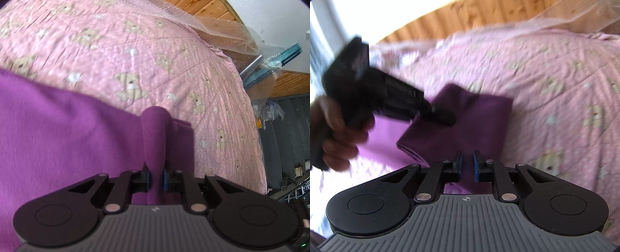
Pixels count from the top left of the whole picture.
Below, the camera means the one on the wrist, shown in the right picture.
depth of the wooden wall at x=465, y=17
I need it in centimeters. 45.3 cm
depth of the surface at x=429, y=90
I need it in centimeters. 43.3 cm
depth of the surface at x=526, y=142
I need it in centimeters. 22.5 cm
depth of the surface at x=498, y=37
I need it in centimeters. 47.6 cm
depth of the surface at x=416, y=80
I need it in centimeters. 52.0 cm
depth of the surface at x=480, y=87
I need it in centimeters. 36.2 cm
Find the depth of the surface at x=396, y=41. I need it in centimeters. 60.5 cm
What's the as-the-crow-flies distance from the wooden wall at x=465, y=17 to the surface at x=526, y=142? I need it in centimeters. 53.7 cm
